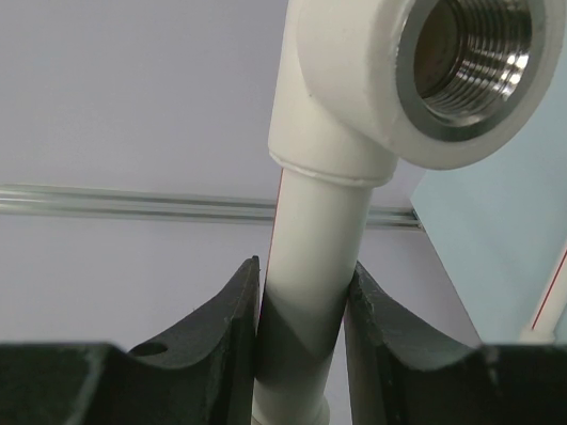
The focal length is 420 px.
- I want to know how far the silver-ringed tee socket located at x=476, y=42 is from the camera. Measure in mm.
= 80
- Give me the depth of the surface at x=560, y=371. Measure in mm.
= 32
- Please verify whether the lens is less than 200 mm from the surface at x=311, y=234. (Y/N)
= Y
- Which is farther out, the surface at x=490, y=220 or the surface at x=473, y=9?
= surface at x=490, y=220
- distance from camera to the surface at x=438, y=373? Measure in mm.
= 43
